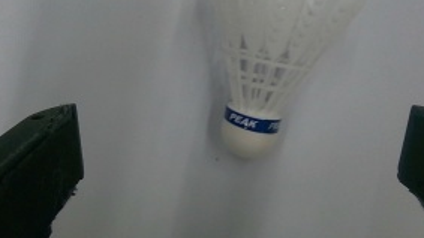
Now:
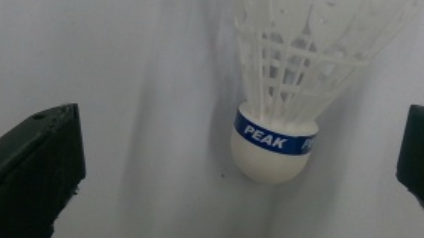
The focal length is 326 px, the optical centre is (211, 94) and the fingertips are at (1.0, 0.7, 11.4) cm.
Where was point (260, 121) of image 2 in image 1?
[240, 109]
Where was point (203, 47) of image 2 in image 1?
[203, 65]
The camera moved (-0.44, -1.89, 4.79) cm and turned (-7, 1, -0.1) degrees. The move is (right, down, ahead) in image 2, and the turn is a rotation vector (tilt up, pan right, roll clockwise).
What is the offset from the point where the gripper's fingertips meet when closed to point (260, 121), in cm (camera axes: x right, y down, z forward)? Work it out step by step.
Same point in image 1: (240, 109)
Lens distortion: small
With the camera's turn undone = (240, 109) rotated by (7, -1, 0.1) degrees = (234, 69)
Shift in y = 69 - 121 = -52 px
Pixels from centre = 69 - 94 = -25 px
Depth = (focal length * move down - pixels from centre * move ahead) / shift = (326 * (-1.89) - (-25) * 4.79) / (-52) = (-616.14 - (-119.75)) / (-52) = -496.39 / (-52) = 9.5 cm
Right of the camera = (x - centre x) * depth / focal length = (260 - 211) * 9.5 / 326 = 1.4 cm
Down from the camera = (y - centre y) * depth / focal length = (121 - 94) * 9.5 / 326 = 0.8 cm
From the fingertips = (right, down, depth) - fingertips = (1.4, 0.8, 9.5) - (1.0, 0.7, 11.4) = (0.4, 0.1, -1.9) cm
Would closing now pinch that exact spot? yes
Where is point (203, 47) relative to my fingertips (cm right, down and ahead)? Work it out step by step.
Same point in image 1: (203, 65)
Lens distortion: small
With the camera's turn undone = (203, 65) rotated by (7, -1, 0.1) degrees = (197, 24)
Shift in y = 24 - 47 = -23 px
Pixels from centre = 24 - 94 = -70 px
Depth = (focal length * move down - pixels from centre * move ahead) / shift = (326 * (-1.89) - (-70) * 4.79) / (-23) = (-616.14 - (-335.3)) / (-23) = -280.84 / (-23) = 12.2 cm
Right of the camera = (x - centre x) * depth / focal length = (203 - 211) * 12.2 / 326 = -0.3 cm
Down from the camera = (y - centre y) * depth / focal length = (47 - 94) * 12.2 / 326 = -1.8 cm
From the fingertips = (right, down, depth) - fingertips = (-0.3, -1.8, 12.2) - (1.0, 0.7, 11.4) = (-1.3, -2.5, 0.8) cm
Would closing now pinch that exact spot? no
